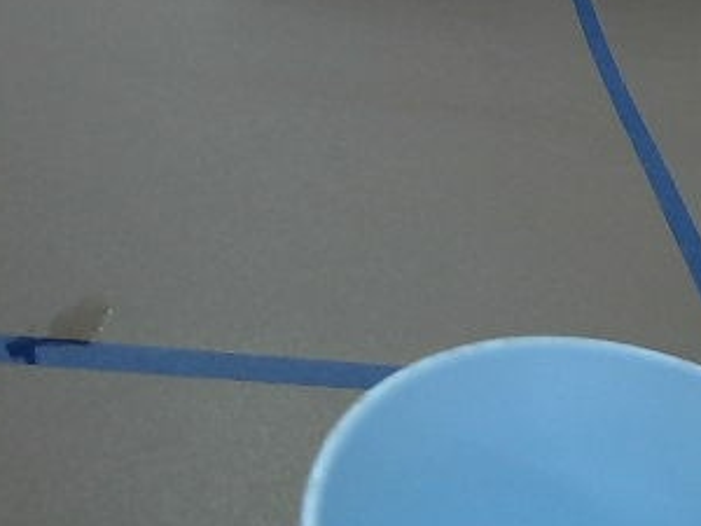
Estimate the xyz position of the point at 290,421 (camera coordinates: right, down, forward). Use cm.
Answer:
(-1.4, 3.7, 25.5)

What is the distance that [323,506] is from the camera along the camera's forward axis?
0.122 metres

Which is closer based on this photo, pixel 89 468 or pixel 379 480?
pixel 379 480

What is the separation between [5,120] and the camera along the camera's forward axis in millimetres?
356

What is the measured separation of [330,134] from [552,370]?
0.780 feet

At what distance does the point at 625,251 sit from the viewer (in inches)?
13.32

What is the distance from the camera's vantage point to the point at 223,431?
0.819 ft

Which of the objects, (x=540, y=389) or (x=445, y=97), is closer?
(x=540, y=389)

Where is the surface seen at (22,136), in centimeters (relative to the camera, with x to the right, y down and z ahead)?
(-9.9, -3.8, 34.9)

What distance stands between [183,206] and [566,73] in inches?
7.80

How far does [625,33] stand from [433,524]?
39.5 cm

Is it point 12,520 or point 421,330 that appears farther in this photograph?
point 421,330

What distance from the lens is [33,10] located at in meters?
0.431

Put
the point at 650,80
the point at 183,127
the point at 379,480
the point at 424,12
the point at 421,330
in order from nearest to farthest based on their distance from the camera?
the point at 379,480 → the point at 421,330 → the point at 183,127 → the point at 650,80 → the point at 424,12

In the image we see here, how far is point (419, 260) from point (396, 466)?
178 millimetres

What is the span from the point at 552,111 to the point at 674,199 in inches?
2.75

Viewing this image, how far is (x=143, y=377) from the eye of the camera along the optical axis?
262mm

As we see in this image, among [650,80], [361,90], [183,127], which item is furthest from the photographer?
[650,80]

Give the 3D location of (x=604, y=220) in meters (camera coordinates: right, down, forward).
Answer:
(0.084, -0.014, 0.352)

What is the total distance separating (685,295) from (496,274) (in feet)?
0.195

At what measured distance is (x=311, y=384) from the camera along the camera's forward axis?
26.7 centimetres

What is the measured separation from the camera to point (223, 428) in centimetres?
25.0

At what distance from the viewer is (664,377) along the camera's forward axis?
0.149 m
